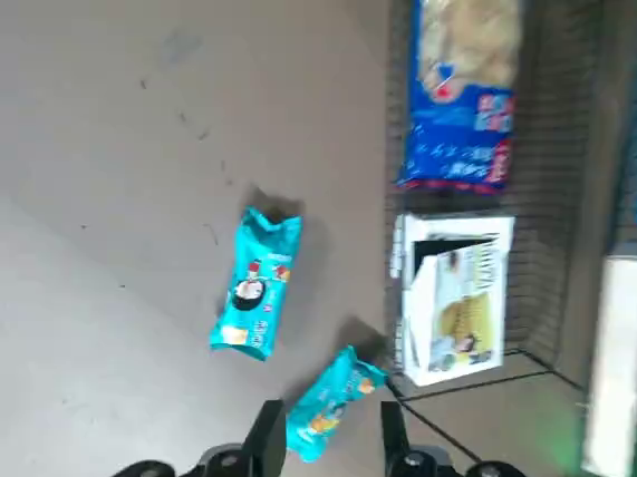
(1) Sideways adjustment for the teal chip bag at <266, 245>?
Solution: Taken left-right from the claw, the teal chip bag at <266, 245> is located 69 mm to the left.
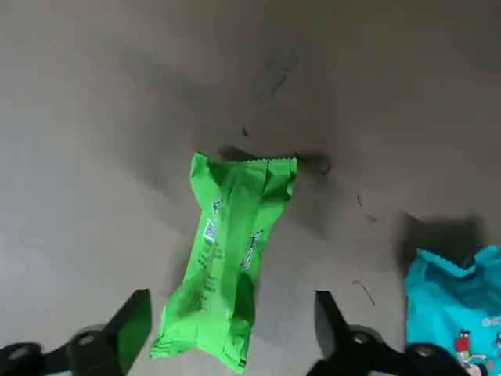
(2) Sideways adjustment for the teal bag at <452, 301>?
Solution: Taken left-right from the claw, the teal bag at <452, 301> is located 115 mm to the right.
